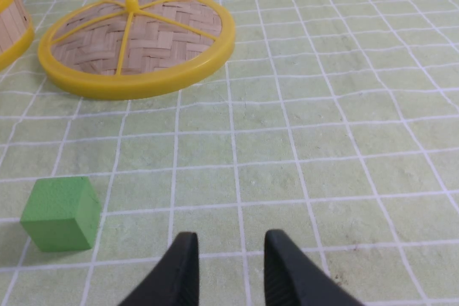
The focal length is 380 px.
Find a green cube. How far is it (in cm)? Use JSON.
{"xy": [60, 213], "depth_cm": 23.9}
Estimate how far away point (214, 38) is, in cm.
42.0
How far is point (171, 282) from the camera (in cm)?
8.5
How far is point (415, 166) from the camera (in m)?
0.298
